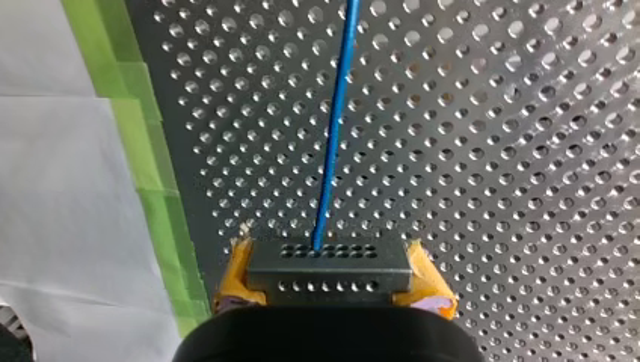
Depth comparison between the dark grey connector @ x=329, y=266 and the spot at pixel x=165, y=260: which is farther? the spot at pixel x=165, y=260
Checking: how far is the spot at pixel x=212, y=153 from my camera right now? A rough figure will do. 359 millimeters
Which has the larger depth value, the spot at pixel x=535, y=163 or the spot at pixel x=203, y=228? the spot at pixel x=203, y=228
